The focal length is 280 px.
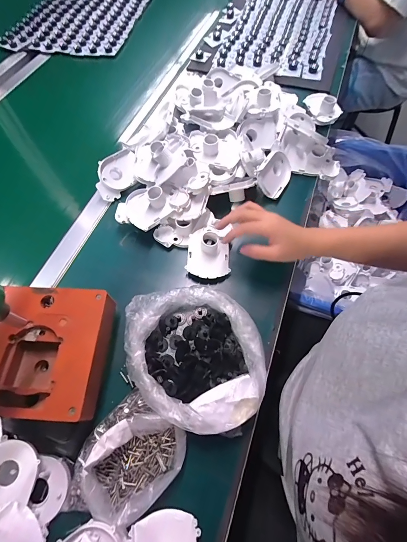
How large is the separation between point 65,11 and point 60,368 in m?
1.04

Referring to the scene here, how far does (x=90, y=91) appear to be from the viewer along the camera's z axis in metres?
0.83

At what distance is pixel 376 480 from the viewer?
222 millimetres

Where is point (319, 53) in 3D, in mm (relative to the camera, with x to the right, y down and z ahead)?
(285, -537, 667)

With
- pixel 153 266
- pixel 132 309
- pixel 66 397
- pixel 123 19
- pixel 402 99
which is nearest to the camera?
pixel 66 397

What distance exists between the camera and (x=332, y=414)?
288mm

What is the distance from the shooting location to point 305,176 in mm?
528

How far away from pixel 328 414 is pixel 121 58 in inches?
37.93

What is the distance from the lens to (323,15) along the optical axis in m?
0.72

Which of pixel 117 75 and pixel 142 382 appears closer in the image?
pixel 142 382

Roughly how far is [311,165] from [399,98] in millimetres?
729

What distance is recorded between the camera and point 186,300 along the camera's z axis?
40.6 centimetres

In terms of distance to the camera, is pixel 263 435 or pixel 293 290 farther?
pixel 293 290

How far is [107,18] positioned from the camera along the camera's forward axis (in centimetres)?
76.9

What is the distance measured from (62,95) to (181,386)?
36.69 inches

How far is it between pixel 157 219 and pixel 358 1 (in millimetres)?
843

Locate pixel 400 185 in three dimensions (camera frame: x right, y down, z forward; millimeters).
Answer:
(557, -245, 792)

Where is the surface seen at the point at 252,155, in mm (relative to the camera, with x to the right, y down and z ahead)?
(85, -204, 479)

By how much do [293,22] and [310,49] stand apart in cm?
13.3

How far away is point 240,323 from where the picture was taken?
390 millimetres

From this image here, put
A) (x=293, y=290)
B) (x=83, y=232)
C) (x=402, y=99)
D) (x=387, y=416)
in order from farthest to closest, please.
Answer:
(x=402, y=99) → (x=293, y=290) → (x=83, y=232) → (x=387, y=416)

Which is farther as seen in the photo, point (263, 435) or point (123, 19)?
point (123, 19)

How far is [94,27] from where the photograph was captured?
752mm
